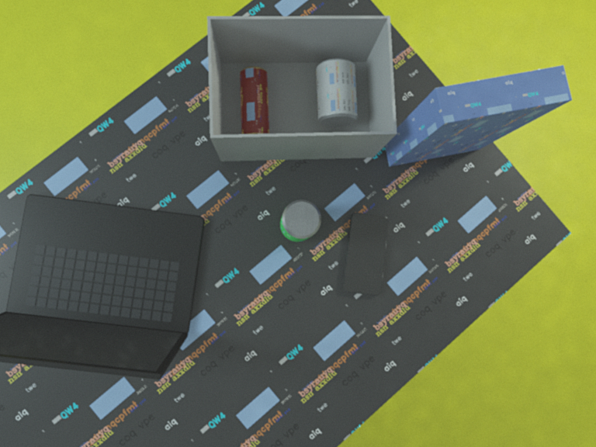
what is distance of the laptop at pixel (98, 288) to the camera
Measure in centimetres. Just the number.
84.5
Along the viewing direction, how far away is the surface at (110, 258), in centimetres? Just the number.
85.1
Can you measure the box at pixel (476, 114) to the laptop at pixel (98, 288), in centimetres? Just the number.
70.4
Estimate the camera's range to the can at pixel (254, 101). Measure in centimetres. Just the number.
84.9
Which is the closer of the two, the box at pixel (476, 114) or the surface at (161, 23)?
box at pixel (476, 114)
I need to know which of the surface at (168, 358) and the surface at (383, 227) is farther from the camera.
surface at (383, 227)
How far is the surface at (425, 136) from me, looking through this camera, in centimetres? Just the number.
70.2
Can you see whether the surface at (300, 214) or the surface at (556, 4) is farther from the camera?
surface at (556, 4)
